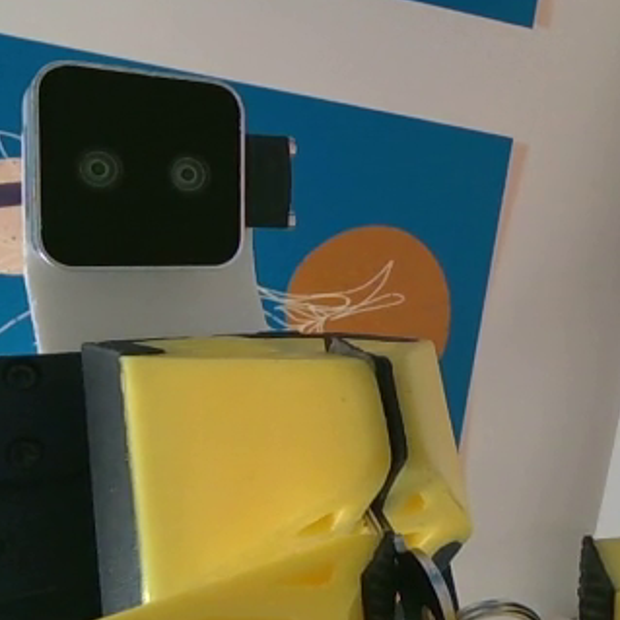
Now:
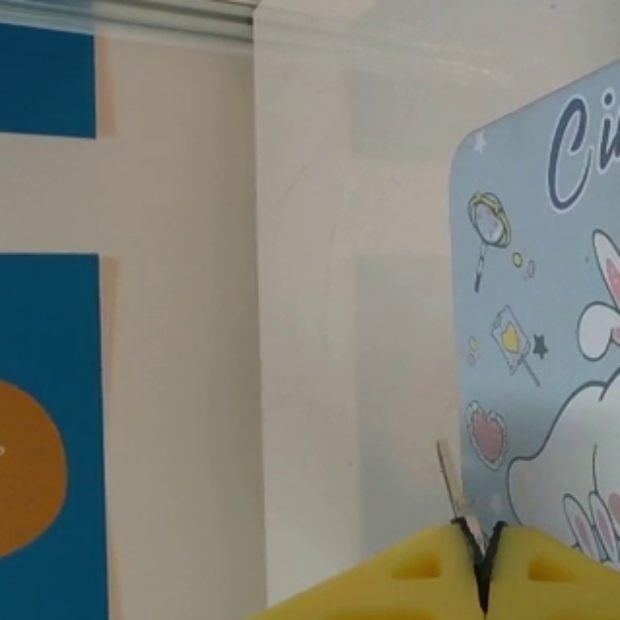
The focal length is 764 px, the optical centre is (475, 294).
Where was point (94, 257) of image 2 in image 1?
[508, 140]
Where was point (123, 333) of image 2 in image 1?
[518, 217]
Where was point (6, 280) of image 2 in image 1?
[434, 148]
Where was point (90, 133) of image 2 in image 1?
[528, 22]
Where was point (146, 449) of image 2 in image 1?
[515, 329]
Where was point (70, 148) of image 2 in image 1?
[507, 34]
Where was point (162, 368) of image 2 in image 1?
[544, 257]
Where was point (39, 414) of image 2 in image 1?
[436, 275]
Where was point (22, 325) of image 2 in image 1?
[438, 191]
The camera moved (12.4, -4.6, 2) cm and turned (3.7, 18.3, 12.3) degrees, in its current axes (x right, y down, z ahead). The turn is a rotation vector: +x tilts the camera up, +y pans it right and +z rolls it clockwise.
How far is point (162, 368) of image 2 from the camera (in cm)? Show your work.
Same point in image 1: (544, 257)
Lens distortion: small
Without the rotation = (544, 257) rotated by (-3.7, -18.3, -12.3) degrees = (294, 319)
Shift in x = 294 - 162 = 132 px
Pixels from centre = 294 - 475 = -181 px
Depth = (focal length · move right - pixels from centre · move ahead) / shift = (764 · 12.4 - (-181) · 2) / 132 = (9473.6 - (-362)) / 132 = 9835.6 / 132 = 74.5 cm
